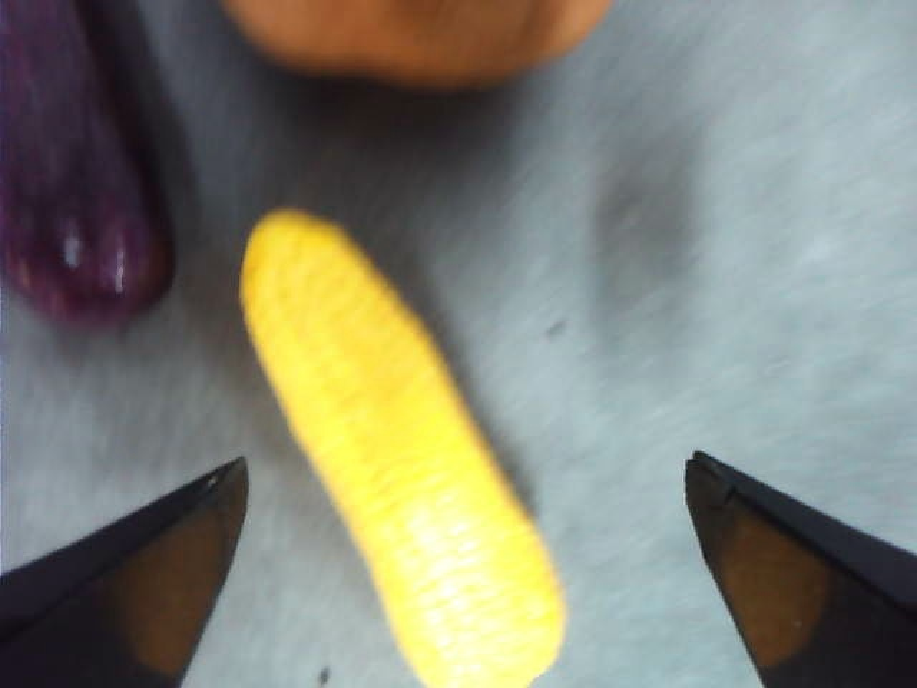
- the eggplant at pixel (72, 217) camera depth (meters): 0.131
- EE-frame vertical error the eggplant at pixel (72, 217) (meters): up by 0.050
- required lateral move for the eggplant at pixel (72, 217): left
